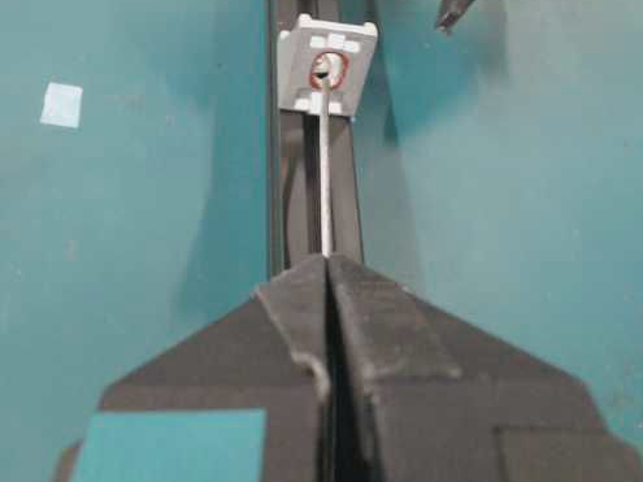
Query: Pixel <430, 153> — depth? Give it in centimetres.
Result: About 27.7 centimetres.
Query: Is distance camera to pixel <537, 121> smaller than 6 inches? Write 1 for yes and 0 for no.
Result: 0
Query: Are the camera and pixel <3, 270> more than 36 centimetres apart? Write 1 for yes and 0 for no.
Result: 0
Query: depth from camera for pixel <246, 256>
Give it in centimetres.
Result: About 23.3 centimetres.
